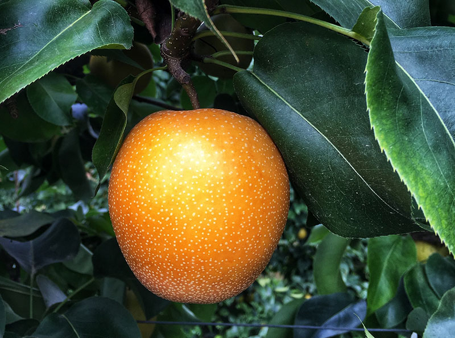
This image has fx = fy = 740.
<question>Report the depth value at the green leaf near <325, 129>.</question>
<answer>Roughly 12.5 in</answer>
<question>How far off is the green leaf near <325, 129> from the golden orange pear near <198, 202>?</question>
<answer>Roughly 2.5 in</answer>
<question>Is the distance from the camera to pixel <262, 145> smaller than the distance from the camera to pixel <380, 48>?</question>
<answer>No</answer>
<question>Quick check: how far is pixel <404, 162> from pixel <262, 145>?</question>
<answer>Roughly 2.8 in</answer>
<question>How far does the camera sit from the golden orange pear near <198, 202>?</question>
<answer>Roughly 12.0 in</answer>
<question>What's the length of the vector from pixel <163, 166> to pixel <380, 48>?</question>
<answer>Roughly 4.0 in</answer>
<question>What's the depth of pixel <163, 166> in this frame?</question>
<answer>Roughly 12.1 in</answer>
